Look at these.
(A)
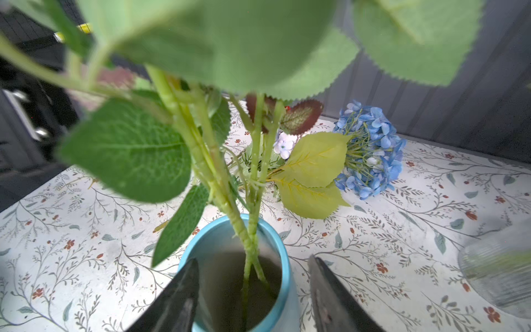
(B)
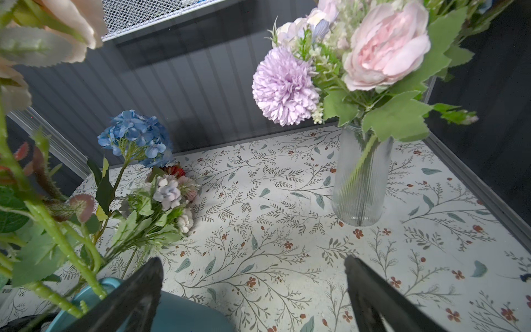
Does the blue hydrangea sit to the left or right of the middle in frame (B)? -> left
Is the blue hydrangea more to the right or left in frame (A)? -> right
